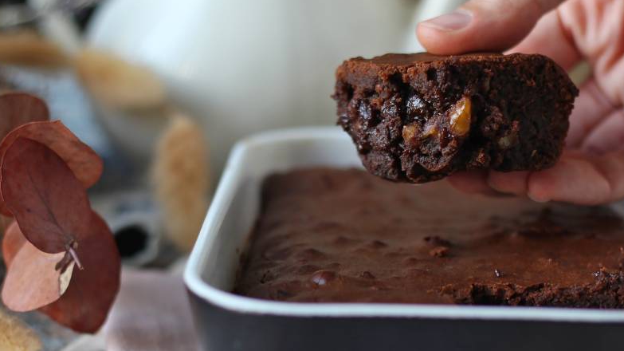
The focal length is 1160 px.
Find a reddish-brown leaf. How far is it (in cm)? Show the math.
Pixel: (90, 280)
Opposite edges: (76, 331), (106, 223)
Apparent span = sqrt((106 - 76)^2 + (331 - 223)^2) = 112 px
Actual span: about 3.3 cm
Distance = focal length * actual span / apparent span = 1160 * 3.3 / 112 = 34.2 cm
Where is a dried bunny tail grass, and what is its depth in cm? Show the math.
Pixel: (181, 180)
Opposite edges: (179, 115), (185, 251)
Apparent span = sqrt((185 - 179)^2 + (251 - 115)^2) = 136 px
Actual span: about 5.3 cm
Distance = focal length * actual span / apparent span = 1160 * 5.3 / 136 = 45.2 cm
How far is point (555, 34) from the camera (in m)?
0.43
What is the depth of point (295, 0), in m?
0.48
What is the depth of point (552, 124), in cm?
34.1
